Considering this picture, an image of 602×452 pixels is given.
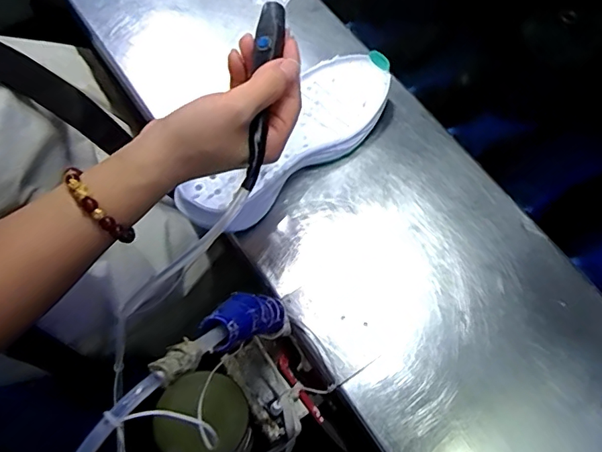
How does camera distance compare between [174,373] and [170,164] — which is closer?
[174,373]

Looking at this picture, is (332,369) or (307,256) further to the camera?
(307,256)

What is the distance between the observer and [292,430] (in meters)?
0.397

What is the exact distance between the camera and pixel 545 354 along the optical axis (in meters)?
0.375

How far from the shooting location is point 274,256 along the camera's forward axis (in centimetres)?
42.0

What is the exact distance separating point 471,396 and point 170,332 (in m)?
0.362

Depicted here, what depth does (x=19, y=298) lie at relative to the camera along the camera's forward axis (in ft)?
1.046

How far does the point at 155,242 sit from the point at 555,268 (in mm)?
371

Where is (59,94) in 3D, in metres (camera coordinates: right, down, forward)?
(-0.190, -0.103, 0.403)

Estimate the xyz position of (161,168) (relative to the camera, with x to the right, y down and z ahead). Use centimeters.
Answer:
(-8.2, -3.3, 29.4)

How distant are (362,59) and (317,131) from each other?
0.286 feet

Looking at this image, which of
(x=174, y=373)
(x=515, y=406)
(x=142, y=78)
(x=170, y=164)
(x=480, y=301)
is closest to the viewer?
(x=174, y=373)

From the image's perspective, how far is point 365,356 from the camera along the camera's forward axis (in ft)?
1.228

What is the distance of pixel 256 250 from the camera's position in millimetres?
423

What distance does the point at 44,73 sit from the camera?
397 millimetres

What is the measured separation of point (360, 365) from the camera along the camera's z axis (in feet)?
1.212

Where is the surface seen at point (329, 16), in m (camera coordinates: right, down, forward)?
(0.033, -0.231, 0.550)

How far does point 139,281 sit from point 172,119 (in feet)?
0.657

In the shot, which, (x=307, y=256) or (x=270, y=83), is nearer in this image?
(x=270, y=83)

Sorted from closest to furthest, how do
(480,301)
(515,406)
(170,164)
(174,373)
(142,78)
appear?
(174,373), (170,164), (515,406), (480,301), (142,78)

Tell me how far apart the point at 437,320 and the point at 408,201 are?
0.383 ft

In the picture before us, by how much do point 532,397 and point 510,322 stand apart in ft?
0.207

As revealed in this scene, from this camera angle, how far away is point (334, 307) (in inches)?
15.62
